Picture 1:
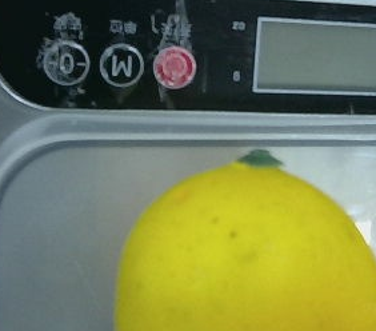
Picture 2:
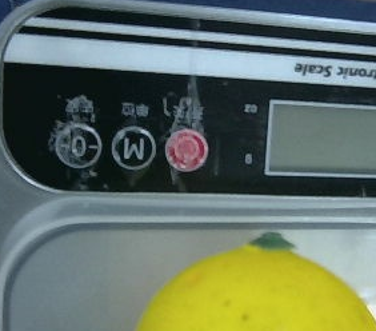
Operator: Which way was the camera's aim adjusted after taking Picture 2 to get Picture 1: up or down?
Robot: down
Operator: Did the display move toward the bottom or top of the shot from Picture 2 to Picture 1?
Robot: top
